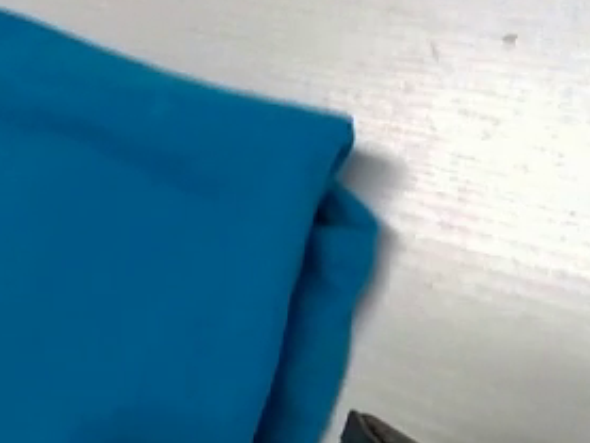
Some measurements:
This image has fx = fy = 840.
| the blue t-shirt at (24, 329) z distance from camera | 10 inches |
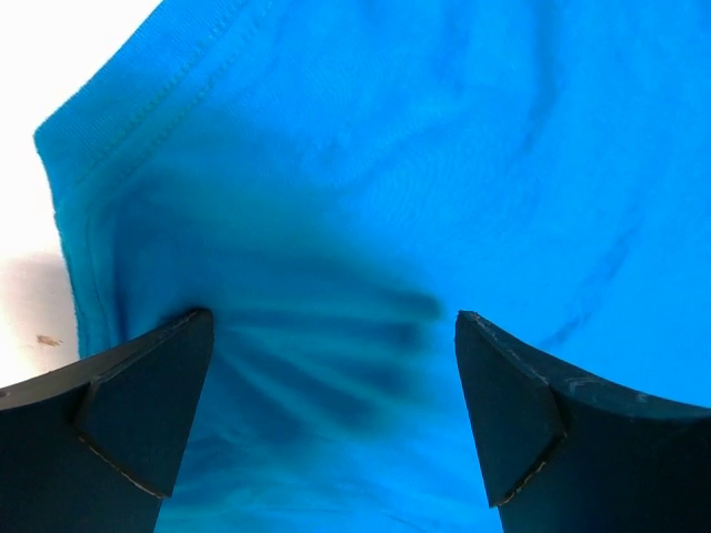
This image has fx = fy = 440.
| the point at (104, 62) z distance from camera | 5 inches |
